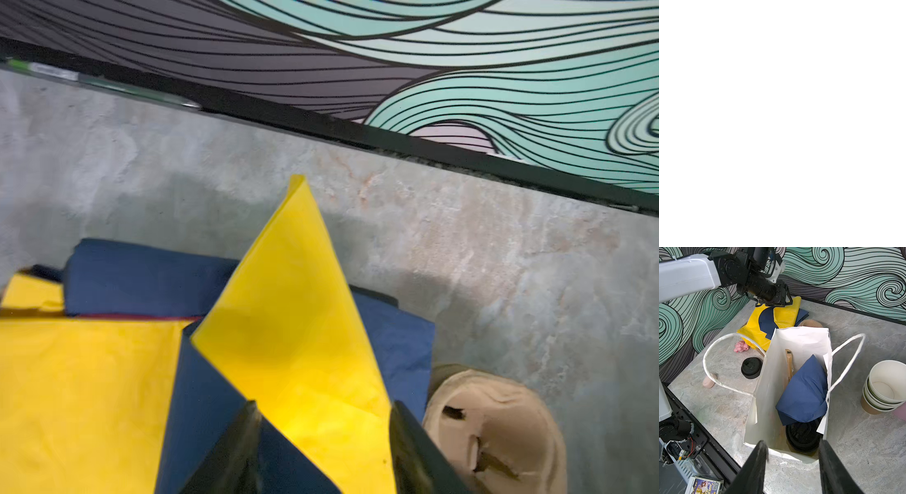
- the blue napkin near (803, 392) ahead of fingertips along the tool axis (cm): 16.3
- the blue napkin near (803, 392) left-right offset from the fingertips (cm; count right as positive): +2.7
